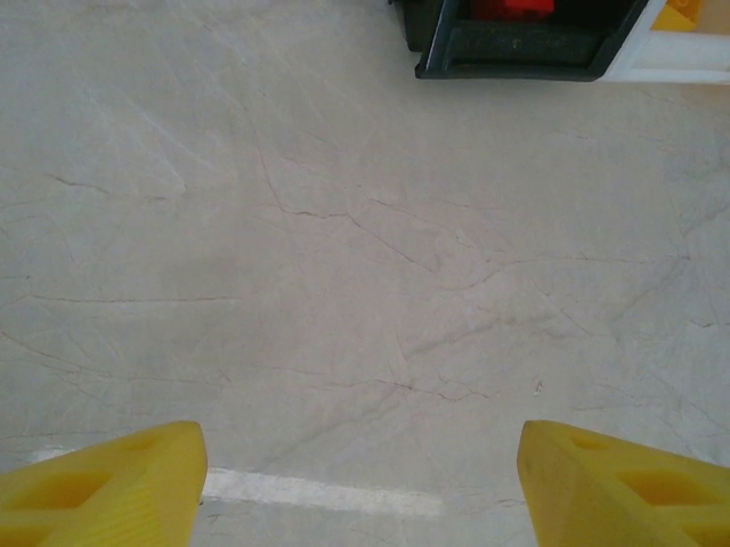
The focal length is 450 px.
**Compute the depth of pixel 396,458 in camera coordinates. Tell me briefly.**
Roughly 25.1 centimetres.

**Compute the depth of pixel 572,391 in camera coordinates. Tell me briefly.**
Roughly 29.1 centimetres.

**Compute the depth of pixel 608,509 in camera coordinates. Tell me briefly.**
Roughly 6.2 centimetres.

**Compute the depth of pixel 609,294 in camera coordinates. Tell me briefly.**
Roughly 30.1 centimetres.

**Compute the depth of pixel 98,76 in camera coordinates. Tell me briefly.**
Roughly 20.5 centimetres.

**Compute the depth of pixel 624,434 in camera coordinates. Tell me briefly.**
Roughly 30.5 centimetres.

